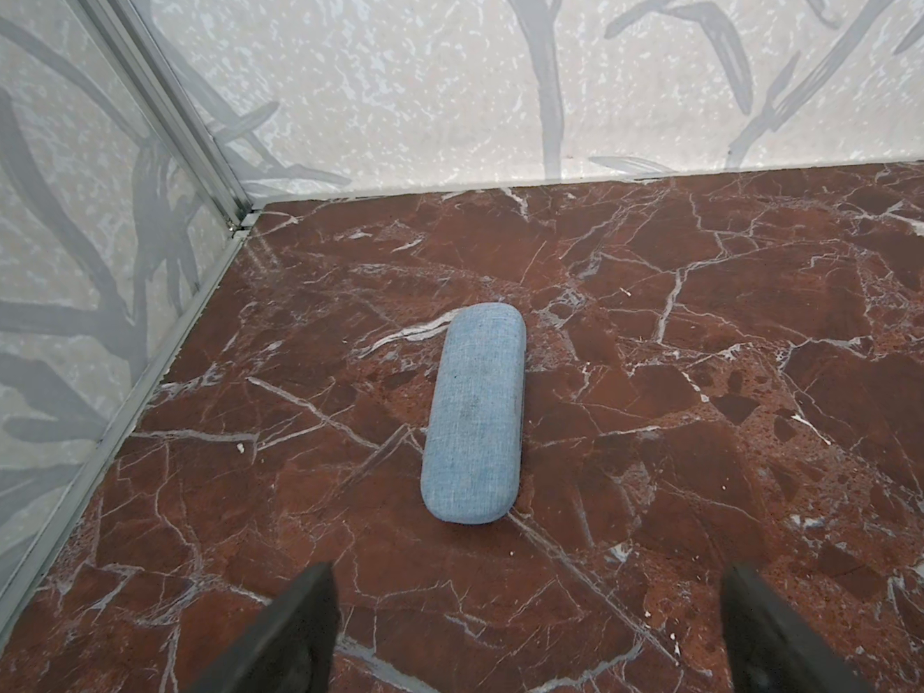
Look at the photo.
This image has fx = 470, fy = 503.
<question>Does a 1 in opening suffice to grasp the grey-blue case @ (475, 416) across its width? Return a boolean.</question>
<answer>false</answer>
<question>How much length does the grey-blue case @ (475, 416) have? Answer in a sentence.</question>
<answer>I make the grey-blue case @ (475, 416) about 6.1 in.</answer>
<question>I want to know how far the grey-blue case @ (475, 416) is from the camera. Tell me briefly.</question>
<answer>12.0 in or so.</answer>
